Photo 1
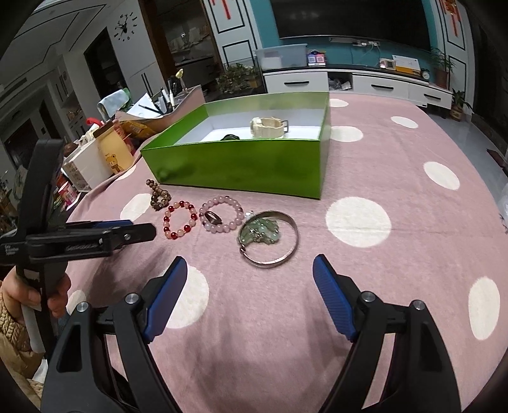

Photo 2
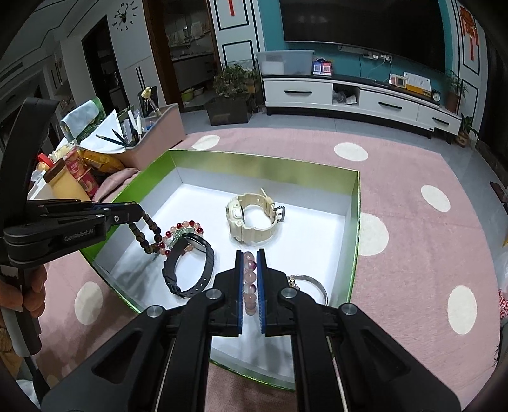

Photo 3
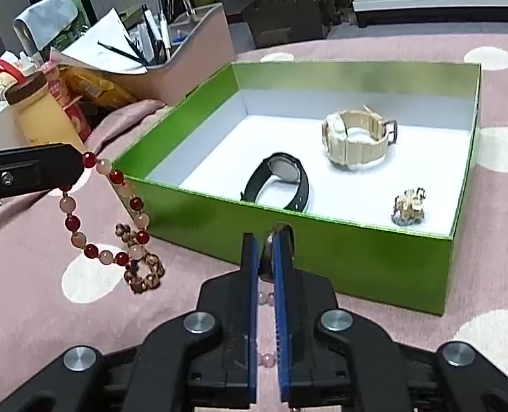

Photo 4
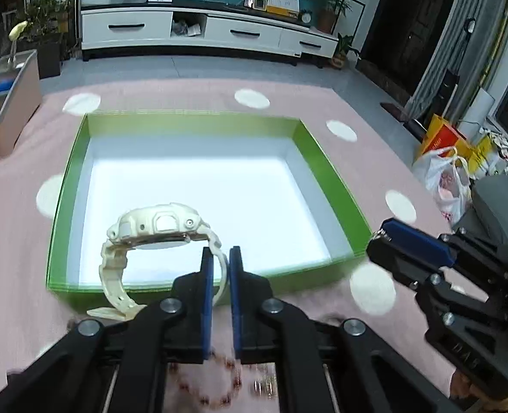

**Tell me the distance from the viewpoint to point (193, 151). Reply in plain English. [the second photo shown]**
From where the picture was taken, point (193, 151) is about 0.265 m away.

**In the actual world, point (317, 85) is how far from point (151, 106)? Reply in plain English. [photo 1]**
Measured point to point, point (317, 85) and point (151, 106) are 1.554 m apart.

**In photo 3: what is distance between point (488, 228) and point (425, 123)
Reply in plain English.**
In the real scene, point (488, 228) and point (425, 123) are separated by 0.140 m, point to point.

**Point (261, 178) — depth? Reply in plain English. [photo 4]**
Measured from the camera, point (261, 178) is 0.352 m away.

